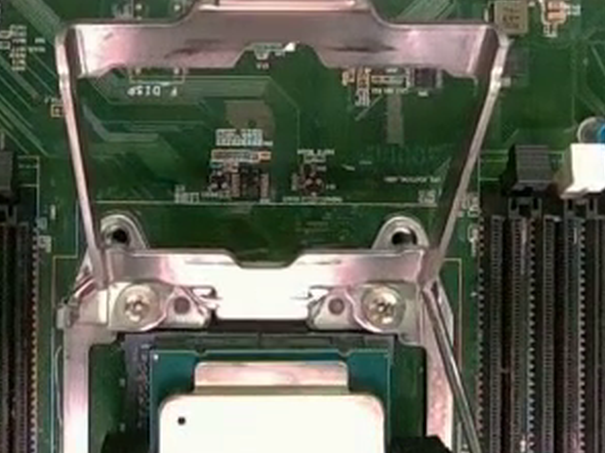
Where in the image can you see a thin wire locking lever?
(458,384)

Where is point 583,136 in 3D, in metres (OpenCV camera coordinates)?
(0.056, -0.018, 0.166)

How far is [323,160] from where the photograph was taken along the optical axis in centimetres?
16.1

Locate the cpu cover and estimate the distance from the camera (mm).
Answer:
(275, 35), 157 mm

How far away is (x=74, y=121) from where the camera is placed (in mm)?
153

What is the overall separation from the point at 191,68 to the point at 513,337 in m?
0.082

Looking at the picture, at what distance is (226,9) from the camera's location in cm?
15.1

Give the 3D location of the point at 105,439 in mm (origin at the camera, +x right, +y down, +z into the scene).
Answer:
(-37, 39, 151)

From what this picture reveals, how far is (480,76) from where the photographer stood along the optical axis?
0.535 ft

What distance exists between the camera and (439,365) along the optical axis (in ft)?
0.538

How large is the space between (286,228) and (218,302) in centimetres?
2.0

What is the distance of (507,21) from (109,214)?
0.088 meters

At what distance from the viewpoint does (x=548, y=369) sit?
165 mm

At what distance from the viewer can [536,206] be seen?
0.503 ft

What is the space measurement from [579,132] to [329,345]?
0.215 feet

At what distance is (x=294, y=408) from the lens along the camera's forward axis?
0.152 m
